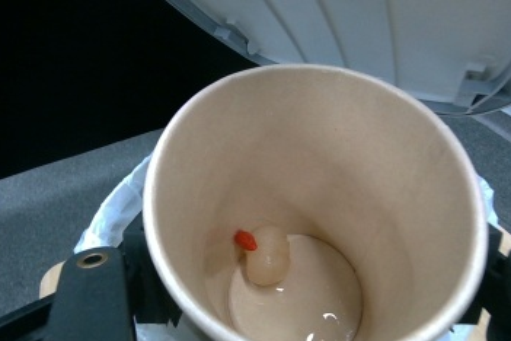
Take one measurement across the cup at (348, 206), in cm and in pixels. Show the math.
True size ≈ 7.5 cm
Edge pixels: (144, 206), (482, 206)
Size in the image = 482 - 144 = 338 px
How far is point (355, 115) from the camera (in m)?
0.101
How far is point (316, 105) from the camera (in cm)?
10.6
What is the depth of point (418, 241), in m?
0.091
